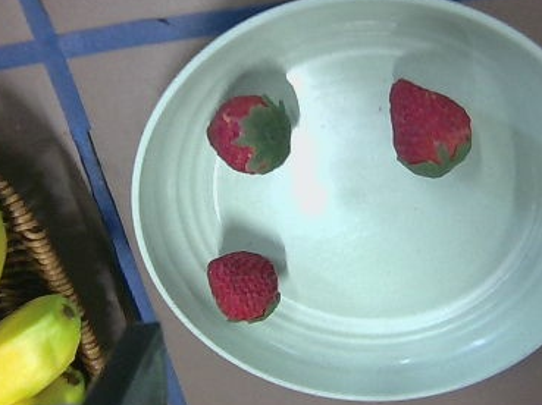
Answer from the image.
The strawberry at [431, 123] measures 2.9 cm across.
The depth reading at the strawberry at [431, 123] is 25.1 cm.
